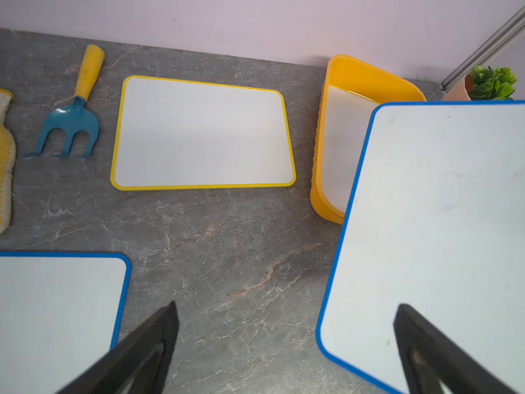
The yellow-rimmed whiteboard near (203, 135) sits 36.8 cm from the gripper's fingertips.
